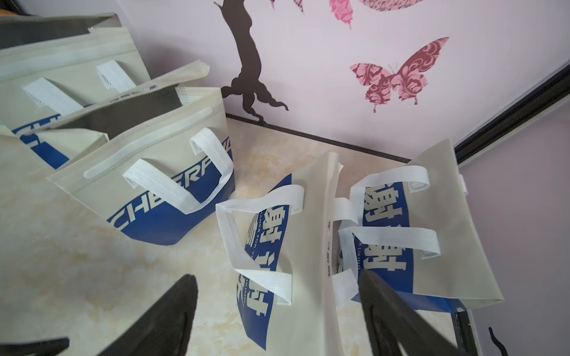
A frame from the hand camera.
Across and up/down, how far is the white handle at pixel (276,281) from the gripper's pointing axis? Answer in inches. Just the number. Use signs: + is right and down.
-0.1, 3.7
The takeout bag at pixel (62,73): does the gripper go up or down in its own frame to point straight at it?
up
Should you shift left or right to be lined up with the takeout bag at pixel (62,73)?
left
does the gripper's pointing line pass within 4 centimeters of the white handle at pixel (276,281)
no
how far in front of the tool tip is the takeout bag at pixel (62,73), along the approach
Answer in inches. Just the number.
8.6
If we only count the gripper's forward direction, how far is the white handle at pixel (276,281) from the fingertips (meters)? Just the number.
0.071
